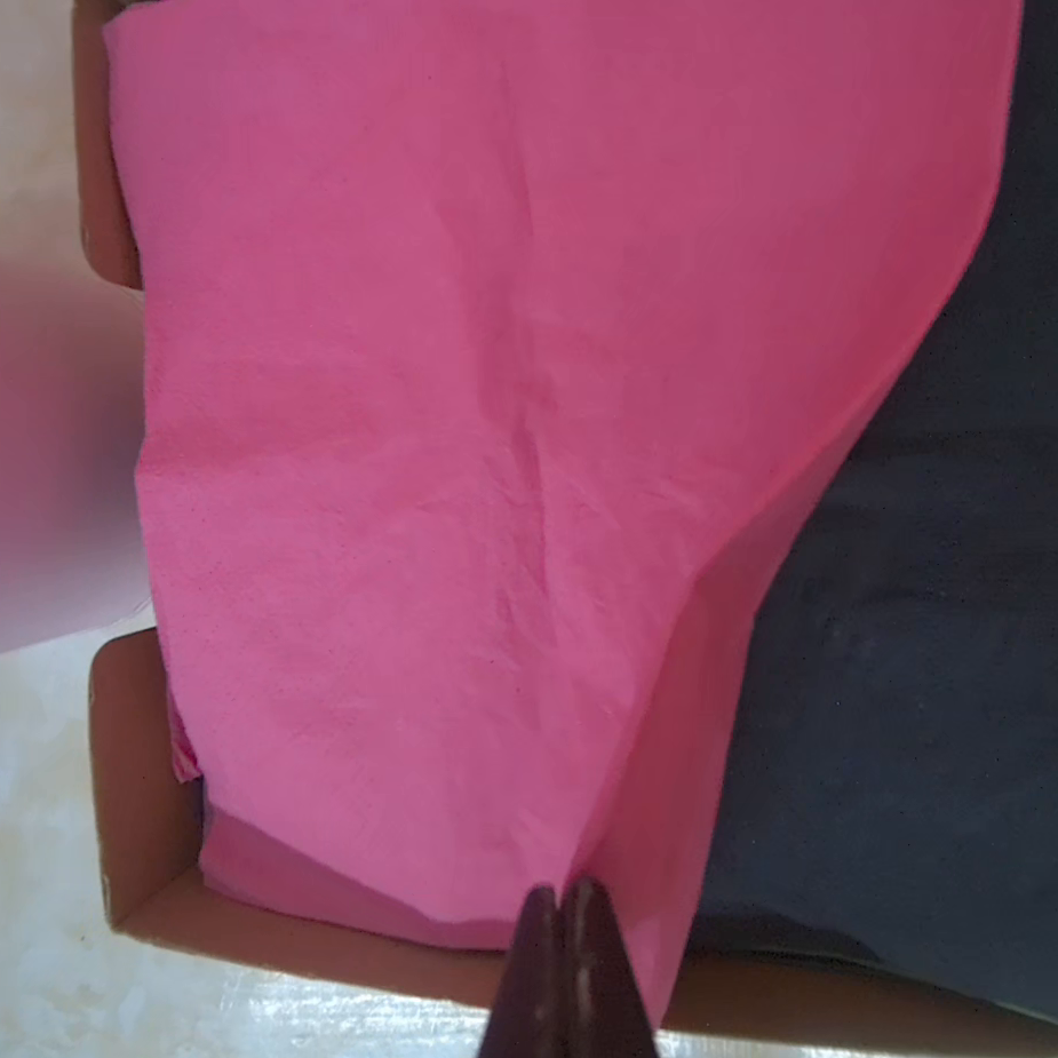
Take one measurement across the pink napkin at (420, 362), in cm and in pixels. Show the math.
Actual size ~ 15.7 cm
Endpoints: (148, 323), (861, 425)
Size in pixels = sqrt((861 - 148)**2 + (425 - 323)**2) = 720 px
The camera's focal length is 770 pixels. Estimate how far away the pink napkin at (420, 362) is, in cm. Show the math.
Distance = focal length * actual size / size in pixels = 770 * 15.7 / 720 = 16.8 cm
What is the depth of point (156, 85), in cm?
16.9
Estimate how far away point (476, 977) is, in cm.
16.8
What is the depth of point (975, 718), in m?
0.140
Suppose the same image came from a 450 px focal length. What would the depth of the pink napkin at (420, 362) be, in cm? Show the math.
Distance = focal length * actual size / size in pixels = 450 * 15.7 / 720 = 9.8 cm
